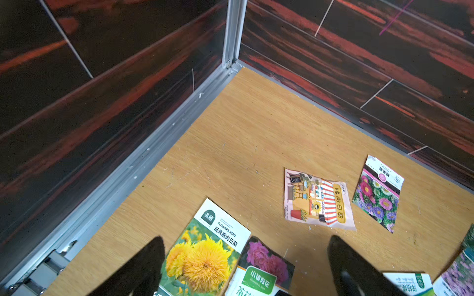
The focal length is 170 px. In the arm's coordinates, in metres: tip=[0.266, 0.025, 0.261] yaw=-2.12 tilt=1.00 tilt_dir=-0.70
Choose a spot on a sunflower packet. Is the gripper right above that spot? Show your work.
Sunflower packet: pixel (203, 256)
Going straight down, the gripper lands at: (212, 249)
Gap right in the picture ≈ -0.015 m
Gap up in the picture ≈ -0.012 m
Picture right, in the arm's axes = (cos(yaw), sin(yaw)) = (cos(-2.12), sin(-2.12)) = (-0.522, -0.853)
Picture up, in the arm's axes = (-sin(yaw), cos(yaw)) = (0.853, -0.522)
Move = gap right × picture right + gap up × picture up = -0.015 × (-0.522, -0.853) + (-0.012) × (0.853, -0.522) = (-0.002, 0.019) m
New position = tip + move = (0.266, 0.025) + (-0.002, 0.019) = (0.264, 0.044) m
Distance to move = √((-0.002)² + 0.019²) = 0.019 m
Lined up (within 0.02 m)? 0.019 < 0.02, so yes
